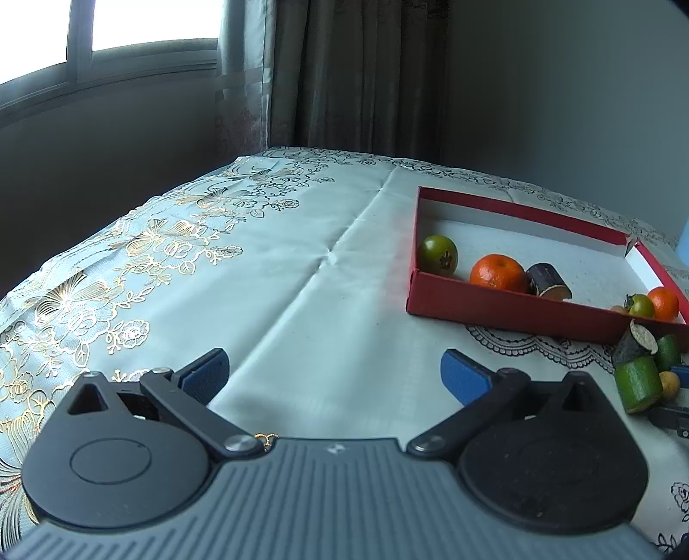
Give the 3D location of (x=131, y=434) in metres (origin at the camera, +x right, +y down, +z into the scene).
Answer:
(-0.047, 0.037, 0.056)

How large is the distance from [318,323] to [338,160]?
0.435 m

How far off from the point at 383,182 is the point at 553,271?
0.312 metres

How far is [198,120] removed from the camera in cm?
71.1

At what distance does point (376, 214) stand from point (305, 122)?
0.485m

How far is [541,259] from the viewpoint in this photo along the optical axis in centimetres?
29.3

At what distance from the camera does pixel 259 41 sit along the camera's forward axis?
1.893 feet

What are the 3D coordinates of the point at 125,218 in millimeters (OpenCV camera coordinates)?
(-269, -70, 344)

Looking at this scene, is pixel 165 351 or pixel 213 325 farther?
pixel 213 325

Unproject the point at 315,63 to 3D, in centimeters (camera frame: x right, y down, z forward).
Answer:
(-4.9, -49.5, 64.3)

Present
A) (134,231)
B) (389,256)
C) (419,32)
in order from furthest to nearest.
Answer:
(419,32), (134,231), (389,256)

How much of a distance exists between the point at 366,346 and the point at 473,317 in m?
0.079

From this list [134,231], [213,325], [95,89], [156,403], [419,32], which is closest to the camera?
[156,403]

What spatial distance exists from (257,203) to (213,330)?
0.221m

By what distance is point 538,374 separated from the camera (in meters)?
0.170

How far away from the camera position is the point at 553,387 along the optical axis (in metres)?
0.083

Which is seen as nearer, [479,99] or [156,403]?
[156,403]

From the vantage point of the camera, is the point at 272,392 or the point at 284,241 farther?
the point at 284,241

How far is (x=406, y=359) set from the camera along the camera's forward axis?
184 millimetres

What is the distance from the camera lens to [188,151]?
0.728m

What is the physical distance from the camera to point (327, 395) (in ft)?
0.525

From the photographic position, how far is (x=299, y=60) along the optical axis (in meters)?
0.638

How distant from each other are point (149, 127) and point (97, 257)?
1.801 feet
